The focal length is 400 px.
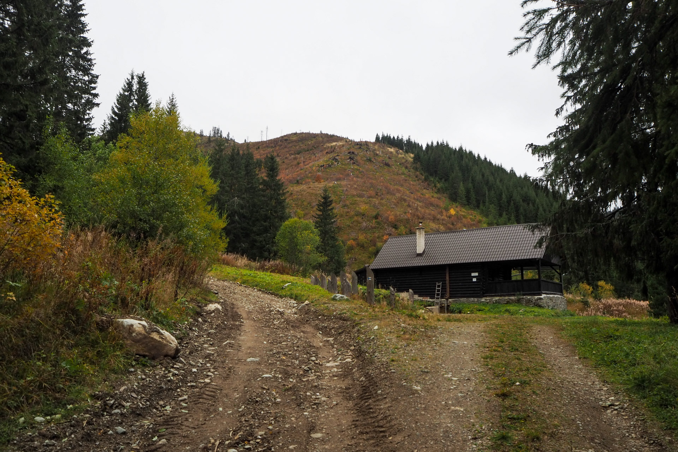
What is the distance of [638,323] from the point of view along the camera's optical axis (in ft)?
43.7

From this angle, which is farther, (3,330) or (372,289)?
(372,289)

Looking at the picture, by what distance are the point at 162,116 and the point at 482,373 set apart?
20531 millimetres

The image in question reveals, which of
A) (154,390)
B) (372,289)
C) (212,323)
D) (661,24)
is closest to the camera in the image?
(661,24)

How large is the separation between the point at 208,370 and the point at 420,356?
412 cm

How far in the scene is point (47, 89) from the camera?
1502cm

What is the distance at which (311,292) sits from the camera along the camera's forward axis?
17.8 m

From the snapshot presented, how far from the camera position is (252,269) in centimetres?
3014

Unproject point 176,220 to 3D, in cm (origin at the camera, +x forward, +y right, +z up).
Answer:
(1388, -561, 18)

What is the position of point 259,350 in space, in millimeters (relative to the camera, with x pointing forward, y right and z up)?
(8805, -1756, -2732)

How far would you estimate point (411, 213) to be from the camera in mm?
70438

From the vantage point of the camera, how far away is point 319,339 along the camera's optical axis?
34.4ft

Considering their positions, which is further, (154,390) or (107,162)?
(107,162)

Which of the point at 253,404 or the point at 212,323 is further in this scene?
the point at 212,323

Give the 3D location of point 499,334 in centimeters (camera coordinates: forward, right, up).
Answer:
(1153, 462, -312)

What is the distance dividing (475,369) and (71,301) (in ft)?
22.6

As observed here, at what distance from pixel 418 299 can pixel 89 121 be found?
29.8 metres

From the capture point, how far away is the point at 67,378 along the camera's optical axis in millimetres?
5176

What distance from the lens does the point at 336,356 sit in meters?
8.86

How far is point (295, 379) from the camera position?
715 cm

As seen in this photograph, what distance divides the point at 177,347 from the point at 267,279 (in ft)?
50.9

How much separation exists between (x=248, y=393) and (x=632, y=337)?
9.39m

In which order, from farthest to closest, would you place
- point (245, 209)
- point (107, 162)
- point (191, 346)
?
1. point (245, 209)
2. point (107, 162)
3. point (191, 346)
